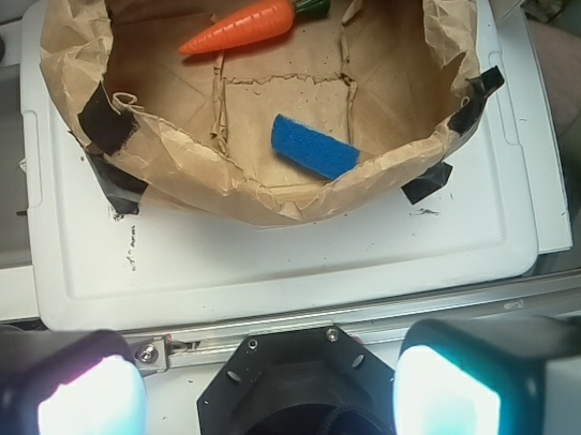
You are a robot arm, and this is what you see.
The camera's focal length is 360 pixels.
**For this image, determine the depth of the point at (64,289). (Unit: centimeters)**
26.7cm

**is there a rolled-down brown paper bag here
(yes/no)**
yes

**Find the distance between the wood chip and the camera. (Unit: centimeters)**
no wood chip visible

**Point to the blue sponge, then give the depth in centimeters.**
(314,146), 27.3cm

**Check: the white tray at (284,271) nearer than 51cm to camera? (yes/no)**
yes

